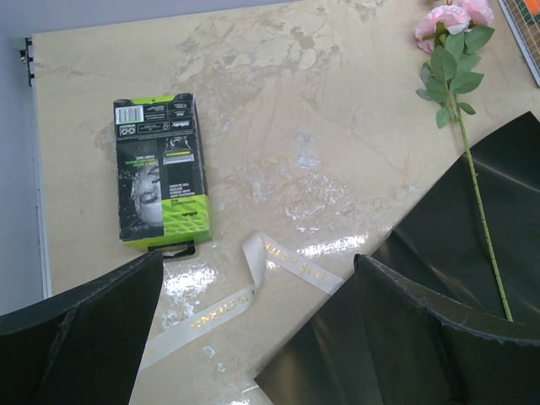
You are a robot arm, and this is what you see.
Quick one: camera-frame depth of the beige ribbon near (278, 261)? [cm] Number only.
41.8
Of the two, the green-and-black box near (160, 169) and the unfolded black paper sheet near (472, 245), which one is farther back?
unfolded black paper sheet
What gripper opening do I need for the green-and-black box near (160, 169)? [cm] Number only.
10.0
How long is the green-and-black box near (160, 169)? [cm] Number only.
18.3
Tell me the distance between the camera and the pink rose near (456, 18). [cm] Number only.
48.2
